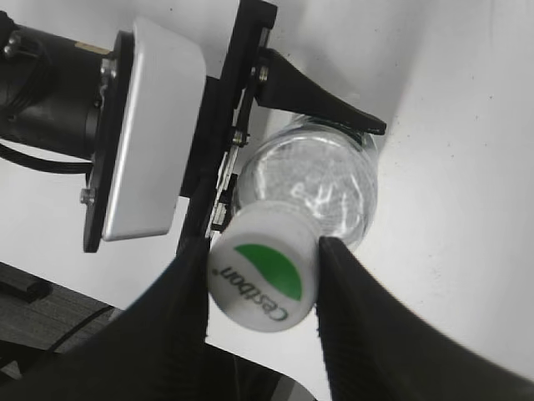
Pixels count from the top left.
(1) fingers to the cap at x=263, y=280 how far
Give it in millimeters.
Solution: Around 16 mm.
